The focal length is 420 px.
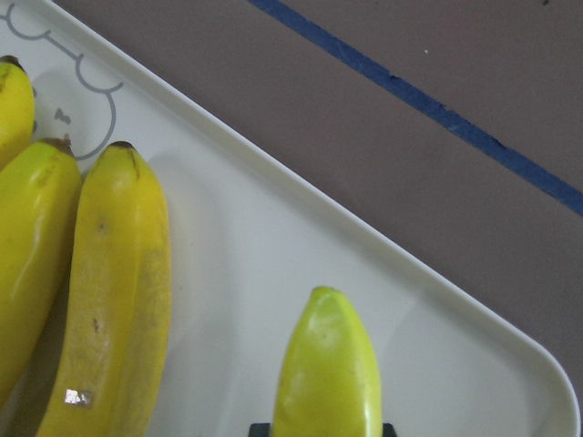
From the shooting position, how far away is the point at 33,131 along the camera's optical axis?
22.1cm

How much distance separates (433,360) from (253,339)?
8.1 cm

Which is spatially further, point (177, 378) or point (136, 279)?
point (177, 378)

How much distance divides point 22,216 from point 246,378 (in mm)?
119

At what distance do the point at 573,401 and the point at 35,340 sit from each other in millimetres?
232

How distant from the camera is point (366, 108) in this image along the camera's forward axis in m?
0.215

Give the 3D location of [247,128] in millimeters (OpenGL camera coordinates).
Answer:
(-23, 47, -216)

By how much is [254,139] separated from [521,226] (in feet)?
0.443

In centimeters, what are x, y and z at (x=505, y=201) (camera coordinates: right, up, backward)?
(10.2, 0.9, -20.2)

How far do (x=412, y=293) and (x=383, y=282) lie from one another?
14 mm

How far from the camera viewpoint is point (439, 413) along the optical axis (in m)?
0.183

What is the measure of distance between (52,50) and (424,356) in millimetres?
247

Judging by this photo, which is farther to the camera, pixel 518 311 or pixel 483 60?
pixel 483 60

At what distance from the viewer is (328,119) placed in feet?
0.704

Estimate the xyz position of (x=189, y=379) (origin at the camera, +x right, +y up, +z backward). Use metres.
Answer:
(-0.047, -0.072, -0.193)

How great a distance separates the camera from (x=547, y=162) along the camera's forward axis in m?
0.204

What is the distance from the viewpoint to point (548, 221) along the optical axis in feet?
0.653

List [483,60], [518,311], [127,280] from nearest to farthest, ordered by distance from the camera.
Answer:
1. [127,280]
2. [518,311]
3. [483,60]

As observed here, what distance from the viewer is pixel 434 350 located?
7.43 inches

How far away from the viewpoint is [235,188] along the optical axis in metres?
0.209

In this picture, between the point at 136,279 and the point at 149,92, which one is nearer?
the point at 136,279

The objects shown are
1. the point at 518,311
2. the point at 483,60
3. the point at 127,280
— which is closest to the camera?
the point at 127,280

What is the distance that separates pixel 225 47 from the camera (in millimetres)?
226
